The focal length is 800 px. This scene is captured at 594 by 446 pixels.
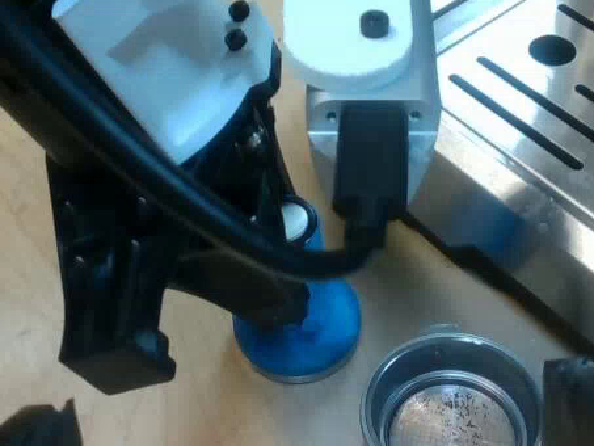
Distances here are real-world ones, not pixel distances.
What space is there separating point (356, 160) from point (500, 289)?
170 millimetres

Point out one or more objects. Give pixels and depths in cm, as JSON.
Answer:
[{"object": "metal holder", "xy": [450, 428], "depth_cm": 27.3}, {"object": "blue tamper", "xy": [316, 325], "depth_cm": 29.8}]

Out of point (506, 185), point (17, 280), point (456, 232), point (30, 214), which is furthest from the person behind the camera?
point (30, 214)

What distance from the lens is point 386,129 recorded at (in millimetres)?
180

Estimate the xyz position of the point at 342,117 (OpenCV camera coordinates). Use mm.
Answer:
(10, -24, 184)

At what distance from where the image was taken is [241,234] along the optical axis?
166mm

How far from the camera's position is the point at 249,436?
29.6cm

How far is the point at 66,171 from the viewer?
0.213m

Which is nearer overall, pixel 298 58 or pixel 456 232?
pixel 298 58

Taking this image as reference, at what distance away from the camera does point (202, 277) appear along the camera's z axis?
0.813 feet

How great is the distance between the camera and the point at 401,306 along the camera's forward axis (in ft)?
1.069

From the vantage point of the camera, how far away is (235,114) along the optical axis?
212mm

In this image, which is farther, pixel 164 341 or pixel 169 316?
pixel 169 316

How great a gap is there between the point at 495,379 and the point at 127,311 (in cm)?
14.1

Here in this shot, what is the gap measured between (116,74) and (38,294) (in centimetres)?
18.2

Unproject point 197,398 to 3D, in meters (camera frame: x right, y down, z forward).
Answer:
(-0.039, 0.068, 0.307)

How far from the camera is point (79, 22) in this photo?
0.573ft

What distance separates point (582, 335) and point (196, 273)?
13.9 cm
